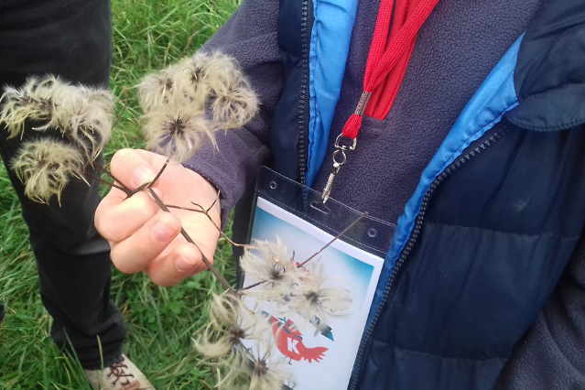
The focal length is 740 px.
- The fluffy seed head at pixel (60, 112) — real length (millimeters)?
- 59 mm.
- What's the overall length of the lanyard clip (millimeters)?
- 51 mm.
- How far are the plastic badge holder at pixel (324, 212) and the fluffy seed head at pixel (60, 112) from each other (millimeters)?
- 212 mm.
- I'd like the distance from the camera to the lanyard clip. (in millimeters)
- 496 mm.
